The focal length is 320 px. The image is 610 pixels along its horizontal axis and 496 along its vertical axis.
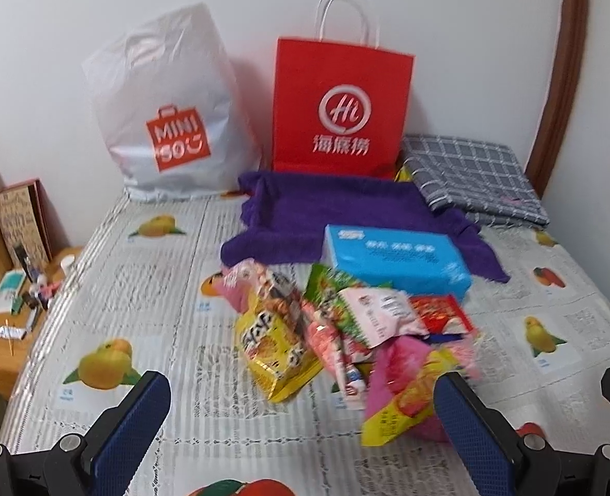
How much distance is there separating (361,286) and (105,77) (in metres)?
0.467

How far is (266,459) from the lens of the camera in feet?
0.632

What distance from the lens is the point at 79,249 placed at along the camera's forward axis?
665 millimetres

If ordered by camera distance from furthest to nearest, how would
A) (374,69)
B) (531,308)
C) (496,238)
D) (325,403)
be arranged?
(496,238) > (374,69) > (531,308) > (325,403)

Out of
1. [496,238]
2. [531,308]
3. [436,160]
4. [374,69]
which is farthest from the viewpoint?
[436,160]

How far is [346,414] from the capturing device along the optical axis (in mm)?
229

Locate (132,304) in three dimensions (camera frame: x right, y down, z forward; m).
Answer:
(-0.188, 0.058, 0.308)

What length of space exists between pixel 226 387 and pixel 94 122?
1.979 ft

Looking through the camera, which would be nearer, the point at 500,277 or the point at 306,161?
the point at 500,277

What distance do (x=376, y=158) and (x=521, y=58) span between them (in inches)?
19.25

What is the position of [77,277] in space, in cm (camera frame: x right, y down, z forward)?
(-29.4, 2.9, 33.6)

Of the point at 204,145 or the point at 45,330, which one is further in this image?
the point at 204,145

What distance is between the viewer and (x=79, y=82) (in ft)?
1.509

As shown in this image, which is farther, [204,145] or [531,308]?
[204,145]

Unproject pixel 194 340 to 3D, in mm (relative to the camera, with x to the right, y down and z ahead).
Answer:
(-105, 86, 279)

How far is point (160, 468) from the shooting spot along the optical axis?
0.565 ft

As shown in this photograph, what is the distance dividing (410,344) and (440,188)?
356 mm

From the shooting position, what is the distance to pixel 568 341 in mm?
302

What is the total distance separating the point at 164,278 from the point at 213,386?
159mm

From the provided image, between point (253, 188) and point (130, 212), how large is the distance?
0.210m

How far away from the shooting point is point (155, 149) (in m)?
0.450

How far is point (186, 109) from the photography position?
0.416 m

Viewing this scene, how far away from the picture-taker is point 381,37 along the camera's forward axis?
50.9 cm
